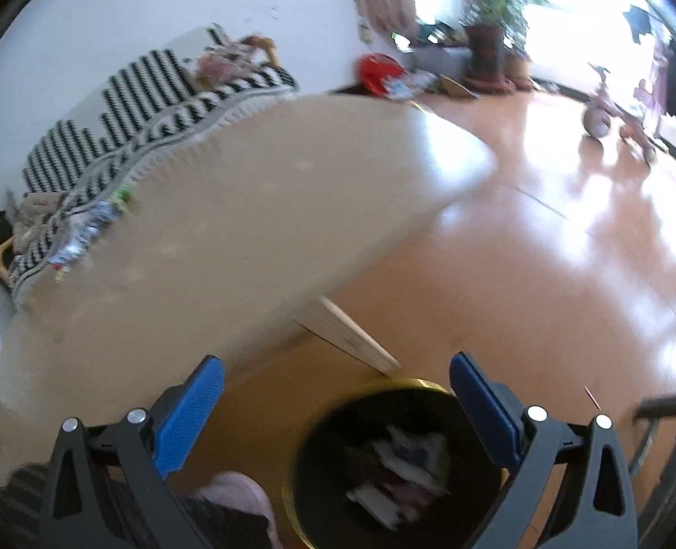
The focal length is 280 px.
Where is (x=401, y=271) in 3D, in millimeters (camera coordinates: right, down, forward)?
(173, -8, 743)

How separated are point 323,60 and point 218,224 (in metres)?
2.09

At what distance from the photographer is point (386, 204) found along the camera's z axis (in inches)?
8.00

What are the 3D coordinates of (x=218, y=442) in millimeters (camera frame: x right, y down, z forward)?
(-294, 412, 543)

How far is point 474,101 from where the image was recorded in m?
1.54

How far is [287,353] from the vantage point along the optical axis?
67.0 centimetres

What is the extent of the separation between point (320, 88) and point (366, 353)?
6.684 feet

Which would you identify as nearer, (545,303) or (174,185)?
(174,185)

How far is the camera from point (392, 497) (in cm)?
34.7

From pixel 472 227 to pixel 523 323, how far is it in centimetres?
35.5

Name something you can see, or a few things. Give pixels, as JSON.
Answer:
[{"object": "black bin", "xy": [335, 543]}]

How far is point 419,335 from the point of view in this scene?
616 millimetres

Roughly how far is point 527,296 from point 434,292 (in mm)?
262

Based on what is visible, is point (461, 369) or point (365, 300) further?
point (365, 300)

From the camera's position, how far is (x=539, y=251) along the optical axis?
2.220 feet

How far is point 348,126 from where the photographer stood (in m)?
0.33

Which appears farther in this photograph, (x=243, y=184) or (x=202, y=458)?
(x=202, y=458)

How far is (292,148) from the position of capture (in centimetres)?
31.7
